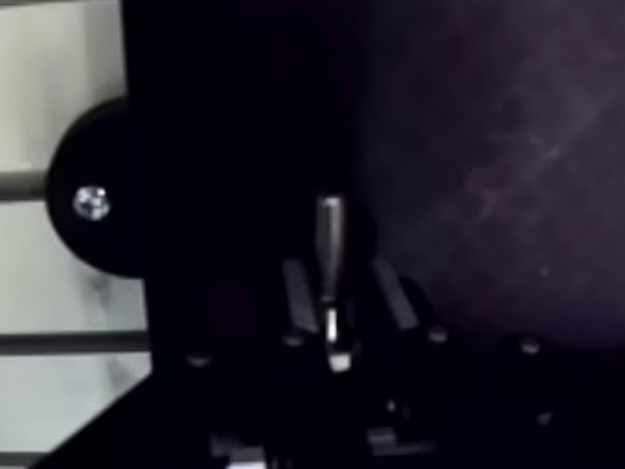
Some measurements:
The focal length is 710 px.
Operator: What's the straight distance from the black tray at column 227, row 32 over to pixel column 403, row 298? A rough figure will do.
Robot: 7 centimeters
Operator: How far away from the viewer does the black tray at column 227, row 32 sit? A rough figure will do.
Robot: 15 centimeters
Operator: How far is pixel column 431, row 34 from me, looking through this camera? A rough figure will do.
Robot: 16 centimeters
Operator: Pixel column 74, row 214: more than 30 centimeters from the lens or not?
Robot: no
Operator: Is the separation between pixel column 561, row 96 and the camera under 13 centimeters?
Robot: no
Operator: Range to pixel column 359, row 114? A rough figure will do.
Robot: 16 centimeters
